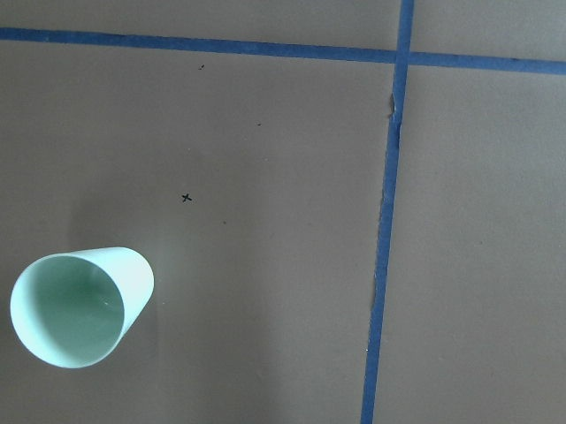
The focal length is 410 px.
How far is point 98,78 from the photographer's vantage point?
0.329 metres

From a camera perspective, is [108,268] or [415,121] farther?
[415,121]

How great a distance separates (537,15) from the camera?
31.3cm

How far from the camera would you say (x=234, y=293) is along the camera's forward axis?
0.340 m

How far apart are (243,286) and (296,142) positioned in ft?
0.414

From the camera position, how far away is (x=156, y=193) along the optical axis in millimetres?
335

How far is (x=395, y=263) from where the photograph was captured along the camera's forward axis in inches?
13.12

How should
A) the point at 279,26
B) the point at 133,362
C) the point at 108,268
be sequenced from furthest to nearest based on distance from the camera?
the point at 133,362 → the point at 279,26 → the point at 108,268

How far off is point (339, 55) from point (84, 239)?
10.10 inches

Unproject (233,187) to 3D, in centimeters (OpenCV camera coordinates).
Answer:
(-4.2, -1.9, 33.3)

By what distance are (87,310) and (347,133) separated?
251 mm

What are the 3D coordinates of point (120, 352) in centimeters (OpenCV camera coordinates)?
(-13.9, 12.1, 34.8)

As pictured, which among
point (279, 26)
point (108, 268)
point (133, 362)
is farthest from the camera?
point (133, 362)

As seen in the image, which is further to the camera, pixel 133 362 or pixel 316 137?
pixel 133 362

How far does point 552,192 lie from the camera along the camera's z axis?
1.063 feet

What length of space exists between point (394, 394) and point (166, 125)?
0.957ft

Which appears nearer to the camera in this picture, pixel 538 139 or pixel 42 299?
pixel 42 299

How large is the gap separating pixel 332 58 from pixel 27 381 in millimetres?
376

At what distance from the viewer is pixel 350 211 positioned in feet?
1.086

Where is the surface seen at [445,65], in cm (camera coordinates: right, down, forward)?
(12.6, -11.3, 31.9)

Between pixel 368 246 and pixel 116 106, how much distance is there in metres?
0.234

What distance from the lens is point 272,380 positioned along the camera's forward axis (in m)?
0.346

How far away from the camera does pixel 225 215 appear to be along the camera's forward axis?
33.5 cm
